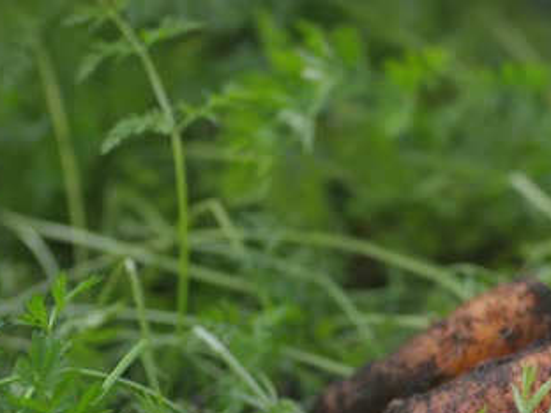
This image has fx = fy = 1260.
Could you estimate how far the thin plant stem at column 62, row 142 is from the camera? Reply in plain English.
Looks like 64.1 cm.

